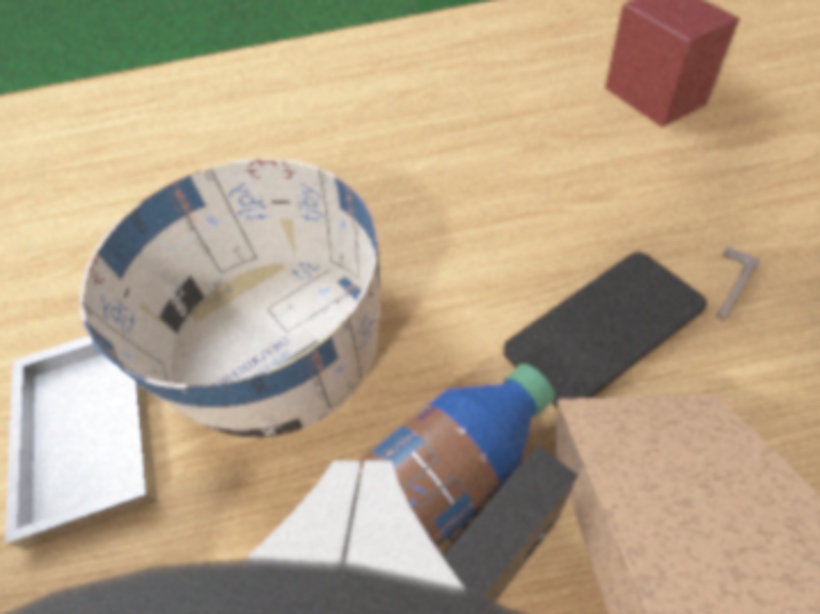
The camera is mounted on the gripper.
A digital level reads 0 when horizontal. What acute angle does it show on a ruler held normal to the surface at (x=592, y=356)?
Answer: Approx. 90°.
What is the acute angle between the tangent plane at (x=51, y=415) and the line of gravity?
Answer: Approx. 90°.
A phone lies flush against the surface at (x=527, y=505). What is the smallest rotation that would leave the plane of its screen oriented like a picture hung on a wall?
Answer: Approx. 90°.
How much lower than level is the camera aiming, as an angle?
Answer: Approx. 53°.
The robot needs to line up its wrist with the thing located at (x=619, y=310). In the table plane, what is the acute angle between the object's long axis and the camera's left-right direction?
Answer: Approx. 36°.
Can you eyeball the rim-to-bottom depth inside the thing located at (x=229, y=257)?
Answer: Approx. 9 cm.
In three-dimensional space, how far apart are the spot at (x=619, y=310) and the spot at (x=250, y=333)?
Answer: Approx. 27 cm.
